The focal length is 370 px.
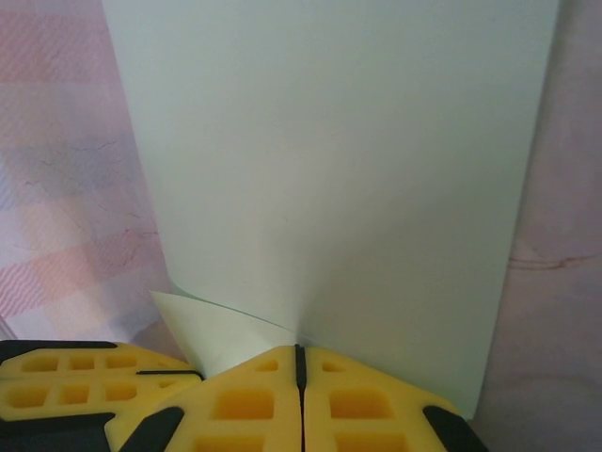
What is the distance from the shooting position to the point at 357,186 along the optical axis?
0.069m

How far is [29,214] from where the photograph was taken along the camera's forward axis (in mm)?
227

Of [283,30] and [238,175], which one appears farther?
[238,175]

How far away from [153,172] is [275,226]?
0.052m

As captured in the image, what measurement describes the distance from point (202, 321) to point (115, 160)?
0.211 ft

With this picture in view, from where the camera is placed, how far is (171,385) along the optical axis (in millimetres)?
123

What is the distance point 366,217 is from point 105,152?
10.7 centimetres

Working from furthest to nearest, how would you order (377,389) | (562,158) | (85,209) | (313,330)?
(85,209) → (313,330) → (377,389) → (562,158)

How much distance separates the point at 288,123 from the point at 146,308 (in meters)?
0.113

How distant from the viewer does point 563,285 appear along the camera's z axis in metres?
0.052

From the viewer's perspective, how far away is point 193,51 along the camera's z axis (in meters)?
0.087

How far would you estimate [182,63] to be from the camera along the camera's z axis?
9.0cm

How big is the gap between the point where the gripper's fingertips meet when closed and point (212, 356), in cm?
4.6

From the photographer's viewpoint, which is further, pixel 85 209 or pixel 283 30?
pixel 85 209

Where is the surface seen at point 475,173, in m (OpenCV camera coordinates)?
(0.027, -0.008, 0.055)

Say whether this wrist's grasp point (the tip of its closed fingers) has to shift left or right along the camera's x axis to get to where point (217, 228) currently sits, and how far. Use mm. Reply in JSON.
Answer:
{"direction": "left", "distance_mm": 23}

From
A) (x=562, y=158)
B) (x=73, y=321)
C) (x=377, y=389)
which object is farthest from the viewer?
(x=73, y=321)

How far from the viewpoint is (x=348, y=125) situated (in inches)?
2.61

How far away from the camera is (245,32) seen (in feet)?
0.246

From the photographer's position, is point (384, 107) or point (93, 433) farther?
point (93, 433)

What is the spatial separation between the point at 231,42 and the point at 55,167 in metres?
0.136

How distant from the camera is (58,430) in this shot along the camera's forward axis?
9.4 centimetres

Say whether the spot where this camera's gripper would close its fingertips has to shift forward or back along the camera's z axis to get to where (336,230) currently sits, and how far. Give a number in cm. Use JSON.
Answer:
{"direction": "back", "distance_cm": 1.7}

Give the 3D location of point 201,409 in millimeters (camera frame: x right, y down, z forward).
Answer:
(-16, 31, 62)

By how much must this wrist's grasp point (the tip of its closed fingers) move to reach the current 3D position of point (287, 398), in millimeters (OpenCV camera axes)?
(-3, -5, -28)

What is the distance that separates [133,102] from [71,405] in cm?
9.0

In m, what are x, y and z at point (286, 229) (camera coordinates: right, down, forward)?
(-0.002, 0.000, 0.085)
